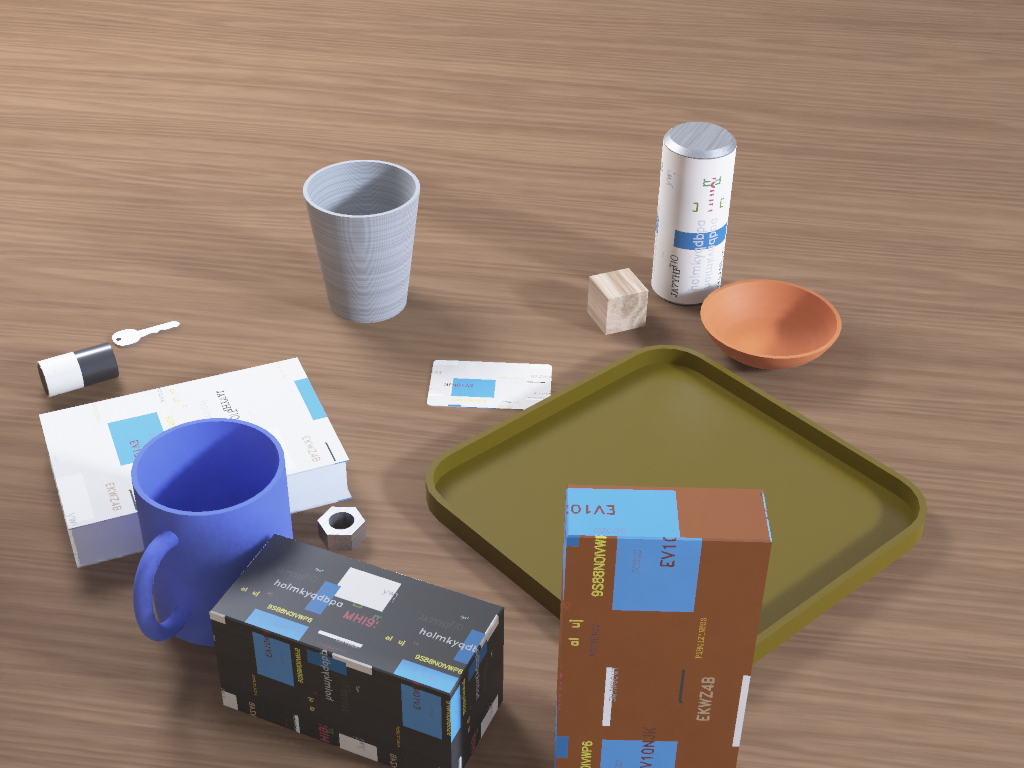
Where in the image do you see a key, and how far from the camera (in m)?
[136, 336], 1.094 m

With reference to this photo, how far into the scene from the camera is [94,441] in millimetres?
949

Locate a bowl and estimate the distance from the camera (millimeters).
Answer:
[770, 323], 1115 millimeters

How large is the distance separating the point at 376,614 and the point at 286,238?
0.513 meters

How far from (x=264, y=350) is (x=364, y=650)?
15.16 inches

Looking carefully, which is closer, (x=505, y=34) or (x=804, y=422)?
(x=804, y=422)

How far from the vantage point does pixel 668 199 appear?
109.1cm

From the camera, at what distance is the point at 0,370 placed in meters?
1.063

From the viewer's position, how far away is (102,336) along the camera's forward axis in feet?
3.602

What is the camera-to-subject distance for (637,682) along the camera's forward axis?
715mm

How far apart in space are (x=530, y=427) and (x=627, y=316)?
14.2 cm

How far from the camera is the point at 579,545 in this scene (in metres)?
0.662

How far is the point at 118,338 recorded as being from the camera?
1.092m

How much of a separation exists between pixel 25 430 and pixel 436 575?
0.316 m

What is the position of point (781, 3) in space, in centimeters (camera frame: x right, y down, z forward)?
(29.4, -41.5, 161.6)

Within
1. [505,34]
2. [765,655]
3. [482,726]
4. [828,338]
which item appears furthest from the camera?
[505,34]

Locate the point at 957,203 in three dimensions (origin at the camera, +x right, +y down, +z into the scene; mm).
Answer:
(382, -155, 1272)

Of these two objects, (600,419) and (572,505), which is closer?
(572,505)

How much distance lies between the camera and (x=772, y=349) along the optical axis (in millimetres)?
1089
